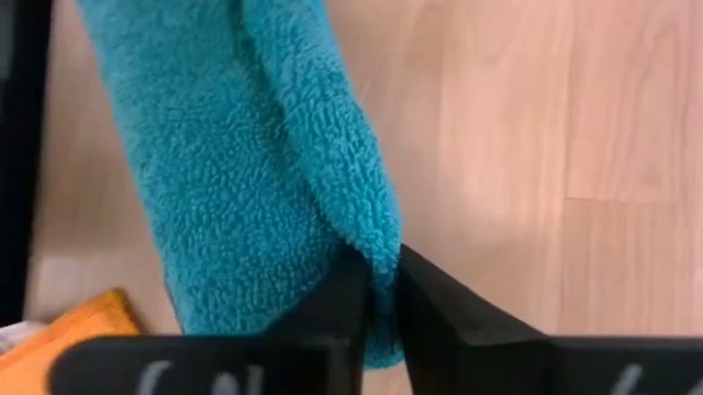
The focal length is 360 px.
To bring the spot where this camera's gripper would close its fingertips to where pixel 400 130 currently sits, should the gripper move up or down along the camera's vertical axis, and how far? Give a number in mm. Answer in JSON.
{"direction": "up", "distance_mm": 42}

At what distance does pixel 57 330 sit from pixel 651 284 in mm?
199

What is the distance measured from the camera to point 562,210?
0.404 feet

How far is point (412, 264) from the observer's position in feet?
0.288

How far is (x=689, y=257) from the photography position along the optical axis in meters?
0.123

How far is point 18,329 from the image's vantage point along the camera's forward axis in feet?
0.382

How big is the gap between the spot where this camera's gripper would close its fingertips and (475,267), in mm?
35

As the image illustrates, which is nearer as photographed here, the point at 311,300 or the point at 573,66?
the point at 311,300

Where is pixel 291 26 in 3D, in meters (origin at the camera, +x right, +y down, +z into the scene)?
(-0.017, -0.050, 0.102)

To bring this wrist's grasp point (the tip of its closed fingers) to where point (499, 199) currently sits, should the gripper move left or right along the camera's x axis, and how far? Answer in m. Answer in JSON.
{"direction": "right", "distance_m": 0.041}

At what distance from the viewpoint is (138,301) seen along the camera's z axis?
121mm

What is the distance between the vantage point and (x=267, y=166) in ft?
0.337

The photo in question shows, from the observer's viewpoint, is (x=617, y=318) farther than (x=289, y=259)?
Yes

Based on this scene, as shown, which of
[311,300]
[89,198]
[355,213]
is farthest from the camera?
[89,198]

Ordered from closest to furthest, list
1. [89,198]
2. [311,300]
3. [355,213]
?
[311,300]
[355,213]
[89,198]

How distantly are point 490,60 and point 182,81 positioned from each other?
0.333ft

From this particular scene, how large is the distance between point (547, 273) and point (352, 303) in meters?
0.087

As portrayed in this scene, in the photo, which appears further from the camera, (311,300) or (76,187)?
(76,187)

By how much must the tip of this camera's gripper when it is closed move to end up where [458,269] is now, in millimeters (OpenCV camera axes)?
(26, 6, 13)

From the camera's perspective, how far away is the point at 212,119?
0.342ft

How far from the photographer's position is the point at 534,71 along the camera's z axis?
0.124m

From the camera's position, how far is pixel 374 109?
123 mm

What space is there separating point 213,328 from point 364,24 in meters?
0.109

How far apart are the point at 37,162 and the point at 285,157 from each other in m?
0.092

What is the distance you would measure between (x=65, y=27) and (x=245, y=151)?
0.280 ft

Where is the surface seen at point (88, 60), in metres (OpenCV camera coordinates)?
(-0.092, -0.048, 0.123)

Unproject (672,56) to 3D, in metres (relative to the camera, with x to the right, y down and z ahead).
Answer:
(0.114, -0.051, 0.125)
